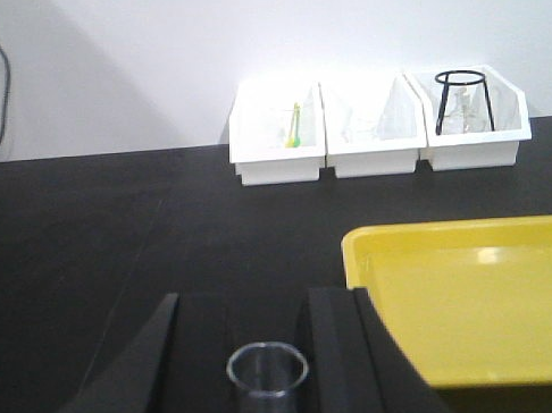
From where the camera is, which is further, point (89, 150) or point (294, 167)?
point (89, 150)

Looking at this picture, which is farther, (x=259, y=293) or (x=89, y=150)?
(x=89, y=150)

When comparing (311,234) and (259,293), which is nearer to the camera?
(259,293)

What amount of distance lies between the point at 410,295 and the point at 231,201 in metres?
0.356

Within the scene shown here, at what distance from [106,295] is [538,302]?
503mm

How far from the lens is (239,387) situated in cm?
9.5

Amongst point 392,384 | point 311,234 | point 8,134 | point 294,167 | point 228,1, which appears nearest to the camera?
point 392,384

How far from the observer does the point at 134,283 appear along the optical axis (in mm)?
721

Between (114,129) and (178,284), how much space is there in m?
0.529

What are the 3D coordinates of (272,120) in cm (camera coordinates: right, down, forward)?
(-0.7, -16.3, 105.5)

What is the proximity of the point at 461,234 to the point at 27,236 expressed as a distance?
0.633m

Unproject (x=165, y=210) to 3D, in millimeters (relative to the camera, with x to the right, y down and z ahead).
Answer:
(-177, 7, 893)

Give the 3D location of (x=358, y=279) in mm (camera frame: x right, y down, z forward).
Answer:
(92, 82, 629)

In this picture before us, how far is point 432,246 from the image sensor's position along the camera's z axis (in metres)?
0.713

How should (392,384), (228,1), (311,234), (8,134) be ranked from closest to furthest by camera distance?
1. (392,384)
2. (311,234)
3. (228,1)
4. (8,134)

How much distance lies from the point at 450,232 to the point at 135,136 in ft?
2.237

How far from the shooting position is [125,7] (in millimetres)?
1015

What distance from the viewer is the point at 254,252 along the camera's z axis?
760mm

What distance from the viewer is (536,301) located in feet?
2.017

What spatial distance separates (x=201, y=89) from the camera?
108.4cm

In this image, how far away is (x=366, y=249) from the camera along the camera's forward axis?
71.5cm

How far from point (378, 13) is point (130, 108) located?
50.9 centimetres

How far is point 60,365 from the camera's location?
1.956 ft
